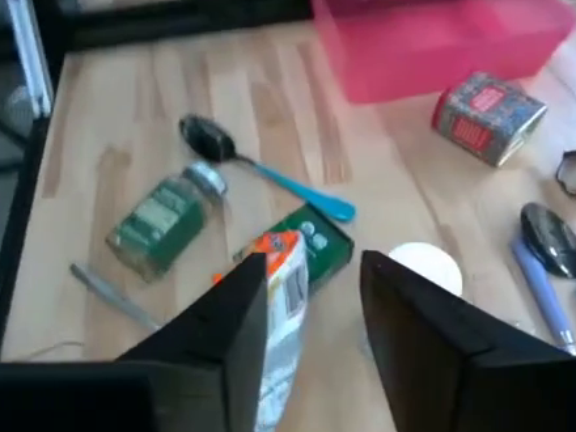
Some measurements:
Prompt: Would the gripper have to move left or right to meet the black spoon at column 207, row 138?
Response: Hmm, left.

Prompt: What's the approach-axis offset to the black spoon at column 207, row 138 from the fingertips?
Response: I'd say 12.7 inches.

